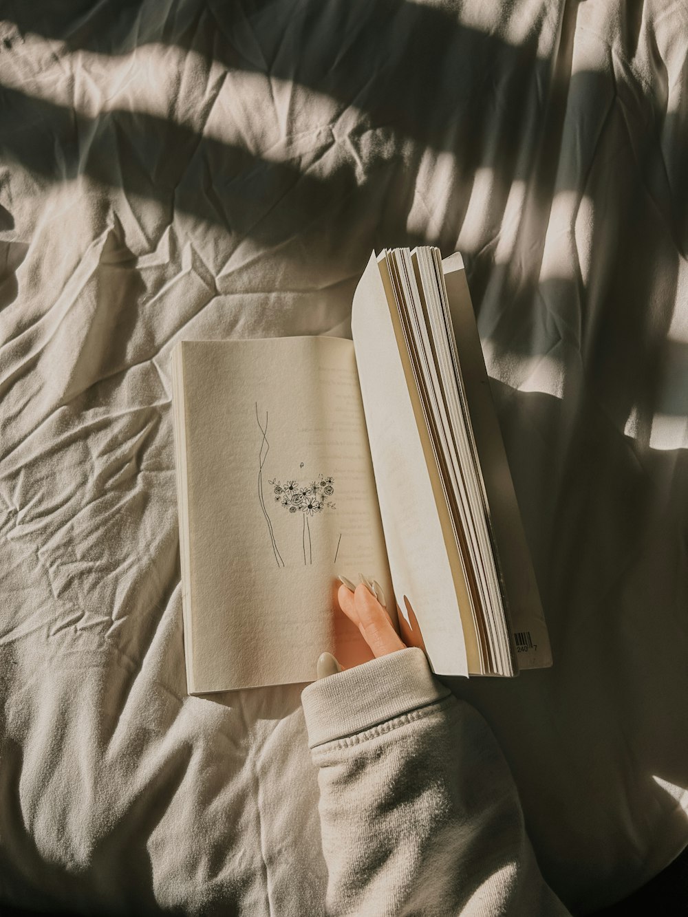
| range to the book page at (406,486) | 43 centimetres |
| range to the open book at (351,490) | 48 centimetres |
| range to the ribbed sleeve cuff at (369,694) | 43 centimetres |
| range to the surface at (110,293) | 52 centimetres |
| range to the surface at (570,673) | 47 centimetres |
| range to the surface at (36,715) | 46 centimetres |
